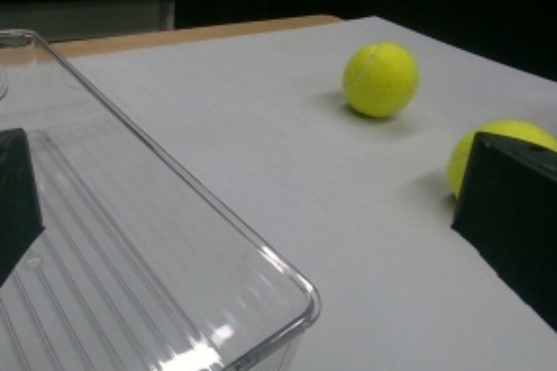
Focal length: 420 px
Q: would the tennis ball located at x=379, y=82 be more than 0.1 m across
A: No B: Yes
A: A
